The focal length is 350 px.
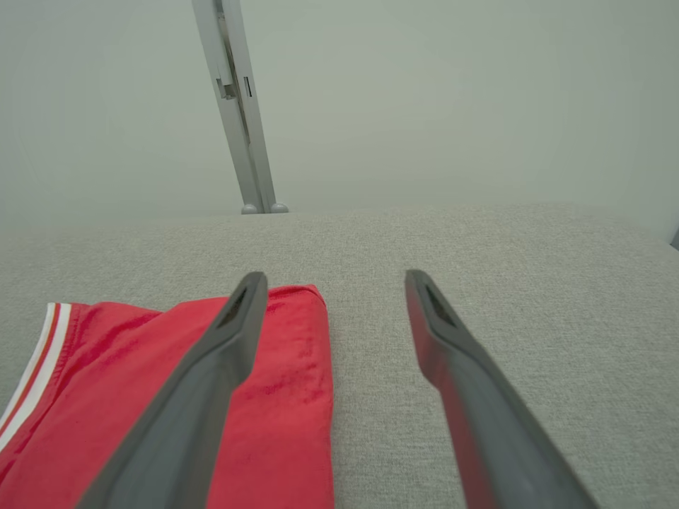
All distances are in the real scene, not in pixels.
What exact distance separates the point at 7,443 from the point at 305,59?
2.139 ft

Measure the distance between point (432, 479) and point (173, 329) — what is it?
0.187 metres

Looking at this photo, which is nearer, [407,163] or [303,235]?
[303,235]

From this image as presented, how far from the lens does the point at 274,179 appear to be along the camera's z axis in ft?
2.486

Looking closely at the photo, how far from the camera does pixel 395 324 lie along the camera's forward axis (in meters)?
0.274

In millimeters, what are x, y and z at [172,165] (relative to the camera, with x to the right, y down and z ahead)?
(-364, -195, 742)

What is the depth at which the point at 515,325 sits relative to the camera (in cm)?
27.1

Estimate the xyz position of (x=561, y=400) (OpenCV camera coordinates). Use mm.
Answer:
(138, 91, 220)

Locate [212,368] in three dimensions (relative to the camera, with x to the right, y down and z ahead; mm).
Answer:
(-27, 25, 74)

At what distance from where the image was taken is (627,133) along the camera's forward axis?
690 millimetres

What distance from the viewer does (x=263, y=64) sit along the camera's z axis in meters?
0.629

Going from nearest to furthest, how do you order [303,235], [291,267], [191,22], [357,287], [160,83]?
1. [357,287]
2. [291,267]
3. [303,235]
4. [191,22]
5. [160,83]

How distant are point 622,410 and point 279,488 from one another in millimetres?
206

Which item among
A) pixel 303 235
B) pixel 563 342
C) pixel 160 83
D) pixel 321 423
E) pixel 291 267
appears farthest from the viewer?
pixel 160 83

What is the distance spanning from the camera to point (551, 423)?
20.8cm

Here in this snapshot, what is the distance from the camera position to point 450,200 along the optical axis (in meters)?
0.774

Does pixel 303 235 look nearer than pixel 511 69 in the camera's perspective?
Yes

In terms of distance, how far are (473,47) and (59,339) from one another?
71.2 centimetres

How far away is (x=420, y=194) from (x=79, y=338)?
0.671 metres

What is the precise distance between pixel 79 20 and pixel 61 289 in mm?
560

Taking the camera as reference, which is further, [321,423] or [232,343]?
[321,423]

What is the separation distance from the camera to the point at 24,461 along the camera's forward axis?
0.173 m

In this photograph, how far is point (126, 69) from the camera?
635 millimetres
